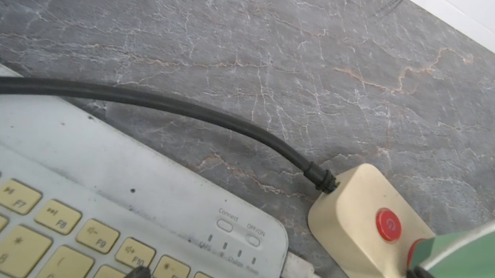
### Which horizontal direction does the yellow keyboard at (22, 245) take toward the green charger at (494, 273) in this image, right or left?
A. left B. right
B

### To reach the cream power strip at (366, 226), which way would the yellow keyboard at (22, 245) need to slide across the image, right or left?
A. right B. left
A

